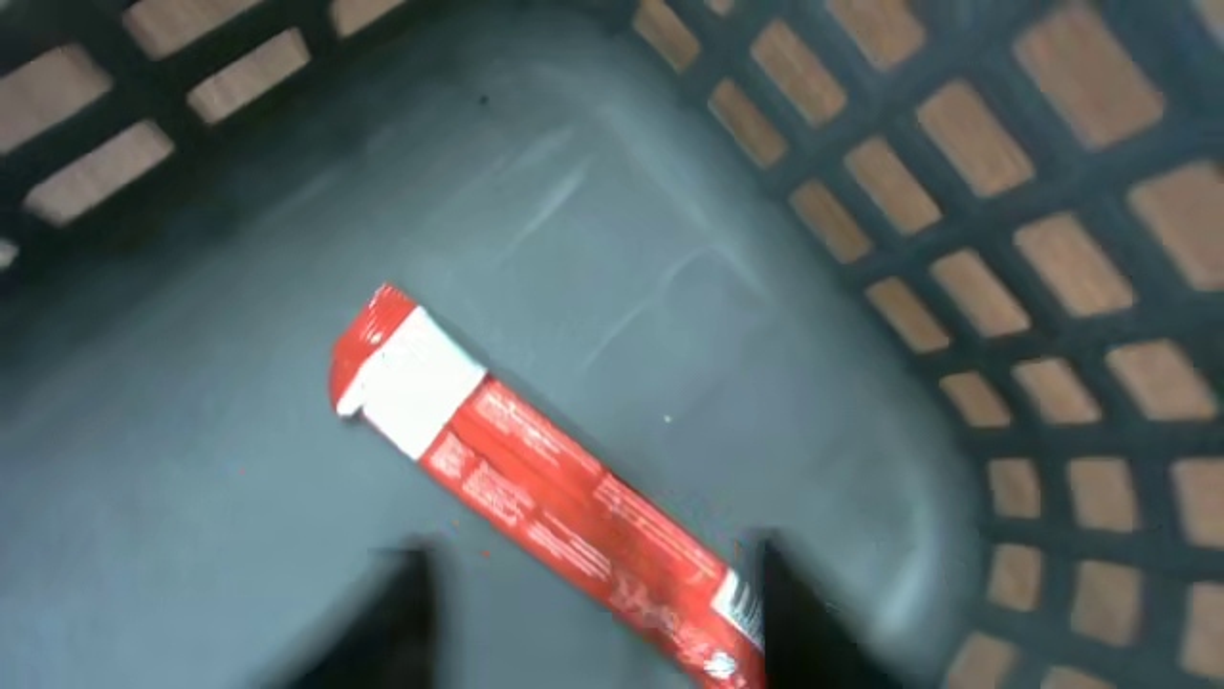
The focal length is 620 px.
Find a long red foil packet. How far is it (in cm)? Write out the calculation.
Position in the image: (536, 488)
Opposite edges: (522, 546), (596, 458)
Span in the image = sqrt((596 - 522)^2 + (546 - 458)^2) = 115 px
Real span ≈ 2.9 cm
Depth = focal length * real span / span in the image = 620 * 2.9 / 115 = 15.6 cm
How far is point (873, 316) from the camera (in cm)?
18.1
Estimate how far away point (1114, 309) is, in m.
0.13
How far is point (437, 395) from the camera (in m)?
0.16
